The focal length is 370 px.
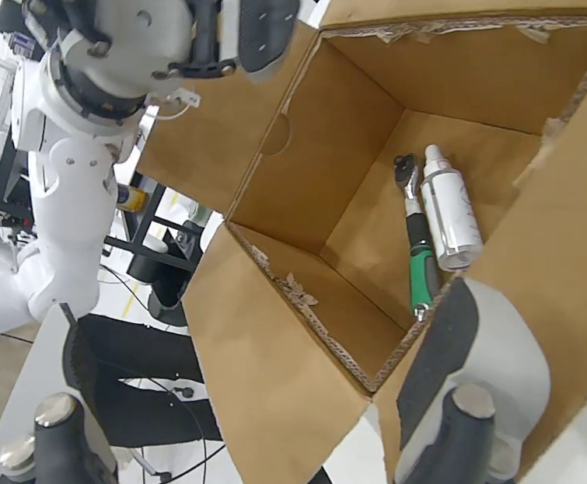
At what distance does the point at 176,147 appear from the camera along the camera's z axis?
0.451 metres

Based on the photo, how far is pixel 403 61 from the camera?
36.0cm

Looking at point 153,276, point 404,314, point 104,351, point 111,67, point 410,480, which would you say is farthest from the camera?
point 153,276

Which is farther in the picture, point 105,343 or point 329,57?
point 105,343

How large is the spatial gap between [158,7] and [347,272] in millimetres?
357

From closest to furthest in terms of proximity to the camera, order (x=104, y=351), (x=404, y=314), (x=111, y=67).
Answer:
1. (x=111, y=67)
2. (x=404, y=314)
3. (x=104, y=351)

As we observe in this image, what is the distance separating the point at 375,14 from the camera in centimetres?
33.0

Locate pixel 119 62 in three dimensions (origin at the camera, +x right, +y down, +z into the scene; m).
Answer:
(-0.107, -0.111, 0.227)

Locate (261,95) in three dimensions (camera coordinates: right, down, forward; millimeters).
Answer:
(-37, -170, 438)

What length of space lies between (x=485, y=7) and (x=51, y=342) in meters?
0.287

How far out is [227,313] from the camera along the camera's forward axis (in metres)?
0.378

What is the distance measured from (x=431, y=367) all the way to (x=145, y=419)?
1233mm

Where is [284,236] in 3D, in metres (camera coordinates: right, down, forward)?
(-0.014, -0.007, 0.521)

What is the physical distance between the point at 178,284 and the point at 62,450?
1.717m

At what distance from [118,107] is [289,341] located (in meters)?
0.222

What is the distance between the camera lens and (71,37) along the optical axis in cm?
20.9

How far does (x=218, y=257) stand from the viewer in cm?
43.6

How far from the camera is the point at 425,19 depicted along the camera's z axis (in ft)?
0.924

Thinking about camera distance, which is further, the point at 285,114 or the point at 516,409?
the point at 285,114

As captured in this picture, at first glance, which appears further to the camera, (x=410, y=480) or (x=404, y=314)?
(x=404, y=314)

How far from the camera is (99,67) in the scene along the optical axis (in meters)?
0.232

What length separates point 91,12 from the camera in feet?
0.653

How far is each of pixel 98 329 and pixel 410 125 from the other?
3.447ft
